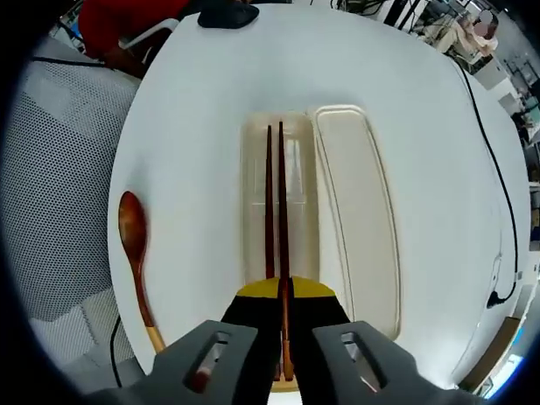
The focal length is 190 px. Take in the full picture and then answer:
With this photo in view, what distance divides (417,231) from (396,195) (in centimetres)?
4.4

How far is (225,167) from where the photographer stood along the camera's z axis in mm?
143

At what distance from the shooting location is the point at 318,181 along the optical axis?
13.6 cm

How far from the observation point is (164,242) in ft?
0.455

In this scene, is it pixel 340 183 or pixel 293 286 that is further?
pixel 340 183

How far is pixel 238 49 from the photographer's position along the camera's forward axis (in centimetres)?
16.0

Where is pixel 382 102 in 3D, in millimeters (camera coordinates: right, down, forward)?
(117, -104, 146)

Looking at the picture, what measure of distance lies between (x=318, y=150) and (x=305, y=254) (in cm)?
8.1

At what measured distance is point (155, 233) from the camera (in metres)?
0.140

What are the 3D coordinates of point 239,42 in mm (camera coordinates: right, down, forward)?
(-42, -196, 162)

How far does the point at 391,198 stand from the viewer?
0.133 metres

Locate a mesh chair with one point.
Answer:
(53, 166)

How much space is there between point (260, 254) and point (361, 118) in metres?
0.147

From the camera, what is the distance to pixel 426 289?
0.405 feet

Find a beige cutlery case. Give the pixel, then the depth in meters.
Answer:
(305, 232), 0.131 meters

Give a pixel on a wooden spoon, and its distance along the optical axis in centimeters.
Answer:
(132,245), 12.9 centimeters

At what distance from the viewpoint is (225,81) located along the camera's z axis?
0.505ft

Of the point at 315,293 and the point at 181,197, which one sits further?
the point at 181,197

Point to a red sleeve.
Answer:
[132,17]

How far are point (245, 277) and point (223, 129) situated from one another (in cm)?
12.4

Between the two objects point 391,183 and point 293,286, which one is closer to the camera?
point 293,286
